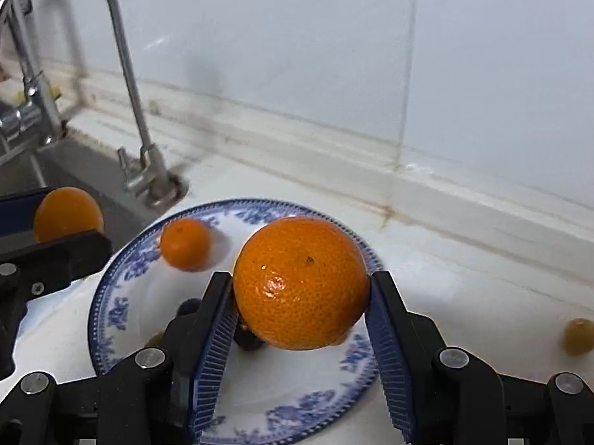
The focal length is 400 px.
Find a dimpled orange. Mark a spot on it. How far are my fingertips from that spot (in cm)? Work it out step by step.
Where the fingertips would meet: at (304, 284), depth: about 12.9 cm
Dimpled orange: at (302, 283), depth: about 9.9 cm
Ahead = object depth - fingertip depth = 9.9 - 12.9 = -3.0 cm
Right of the fingertips: about -0.1 cm
Down from the fingertips: about -0.9 cm
Distance = sqrt(ahead^2 + right^2 + down^2) = sqrt((-3.0)^2 + (-0.1)^2 + (-0.9)^2) = 3.1 cm
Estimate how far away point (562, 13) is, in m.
0.199
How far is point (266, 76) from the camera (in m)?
0.361
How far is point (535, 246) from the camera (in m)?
0.282
